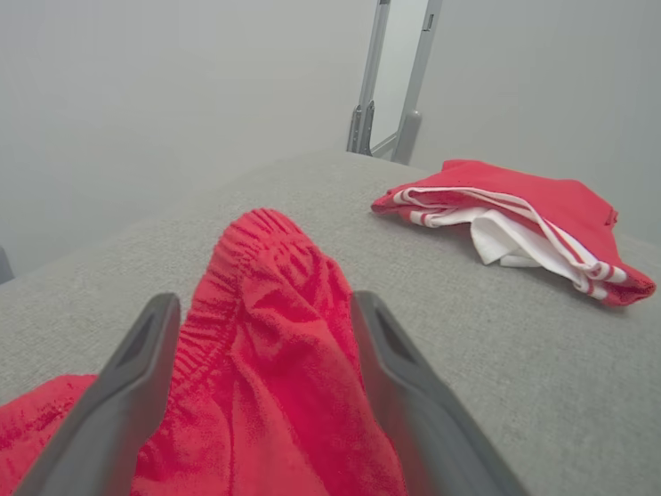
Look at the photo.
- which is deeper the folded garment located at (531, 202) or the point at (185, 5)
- The point at (185, 5)
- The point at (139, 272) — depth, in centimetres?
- 27.7 cm
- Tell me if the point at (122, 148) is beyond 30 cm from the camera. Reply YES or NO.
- YES
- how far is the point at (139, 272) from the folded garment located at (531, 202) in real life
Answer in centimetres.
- 27.4 cm
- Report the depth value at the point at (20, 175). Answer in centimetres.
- 49.1 cm
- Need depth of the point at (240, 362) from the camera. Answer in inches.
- 4.9 in
